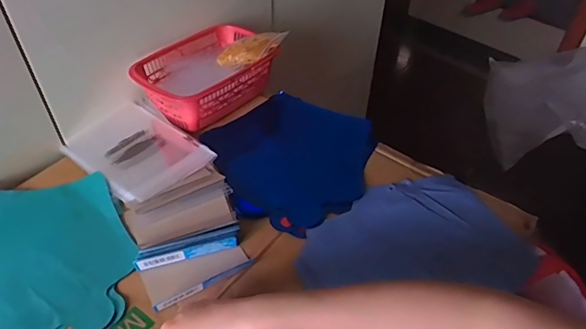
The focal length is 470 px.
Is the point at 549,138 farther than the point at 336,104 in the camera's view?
Yes

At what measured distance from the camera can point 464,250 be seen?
595 millimetres

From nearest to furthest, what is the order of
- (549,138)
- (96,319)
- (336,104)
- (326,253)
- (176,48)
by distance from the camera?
(96,319), (326,253), (176,48), (336,104), (549,138)

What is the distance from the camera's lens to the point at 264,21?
37.71 inches

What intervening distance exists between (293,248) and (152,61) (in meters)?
0.392

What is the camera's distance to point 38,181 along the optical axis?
0.652 meters

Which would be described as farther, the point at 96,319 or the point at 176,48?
the point at 176,48

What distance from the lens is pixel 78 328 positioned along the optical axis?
19.23 inches

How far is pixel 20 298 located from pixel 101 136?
0.903ft

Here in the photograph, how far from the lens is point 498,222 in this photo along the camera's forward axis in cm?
62.4

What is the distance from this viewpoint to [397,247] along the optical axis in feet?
1.934

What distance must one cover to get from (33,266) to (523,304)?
512 mm

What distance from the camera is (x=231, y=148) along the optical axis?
0.681 m

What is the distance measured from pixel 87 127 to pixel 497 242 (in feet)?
2.016

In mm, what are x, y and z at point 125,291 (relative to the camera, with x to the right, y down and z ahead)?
(-186, 142, 523)

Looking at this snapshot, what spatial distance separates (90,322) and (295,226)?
0.252 metres

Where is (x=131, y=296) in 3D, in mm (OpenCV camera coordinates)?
(-177, 145, 517)

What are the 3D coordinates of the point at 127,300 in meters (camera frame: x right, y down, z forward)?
(-0.180, 0.149, 0.514)

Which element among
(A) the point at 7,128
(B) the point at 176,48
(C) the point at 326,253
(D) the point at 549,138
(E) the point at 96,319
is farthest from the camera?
(D) the point at 549,138

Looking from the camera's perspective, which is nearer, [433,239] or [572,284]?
[433,239]

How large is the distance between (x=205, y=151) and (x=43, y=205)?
21.9 cm

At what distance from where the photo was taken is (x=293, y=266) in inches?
21.13

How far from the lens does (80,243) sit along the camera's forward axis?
56.3 centimetres
